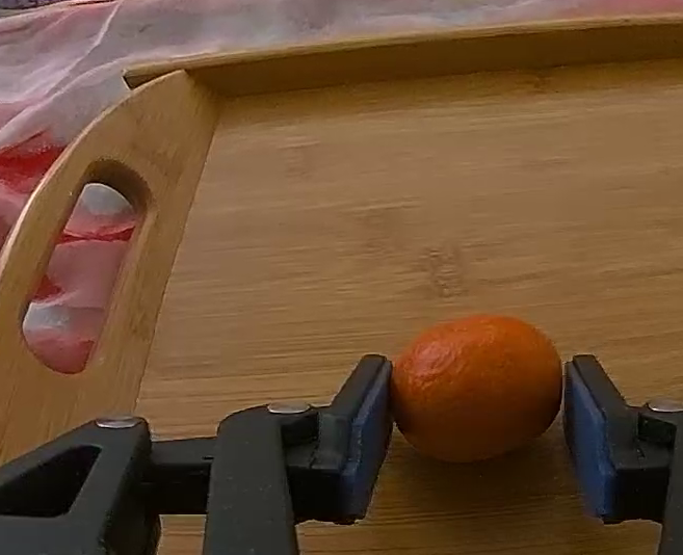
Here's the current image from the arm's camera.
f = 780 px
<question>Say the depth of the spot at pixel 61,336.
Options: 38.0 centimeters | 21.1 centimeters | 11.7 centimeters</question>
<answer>21.1 centimeters</answer>
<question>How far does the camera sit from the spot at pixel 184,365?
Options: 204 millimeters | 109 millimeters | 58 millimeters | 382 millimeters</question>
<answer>204 millimeters</answer>
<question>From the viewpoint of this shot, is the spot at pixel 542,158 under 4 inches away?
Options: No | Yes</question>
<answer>No</answer>
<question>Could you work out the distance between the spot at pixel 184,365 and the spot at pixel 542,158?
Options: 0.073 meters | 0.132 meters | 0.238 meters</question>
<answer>0.132 meters</answer>
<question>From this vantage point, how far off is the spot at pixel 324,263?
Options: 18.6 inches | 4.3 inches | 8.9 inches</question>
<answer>8.9 inches</answer>
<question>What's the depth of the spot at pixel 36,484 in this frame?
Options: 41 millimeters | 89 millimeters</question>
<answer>89 millimeters</answer>
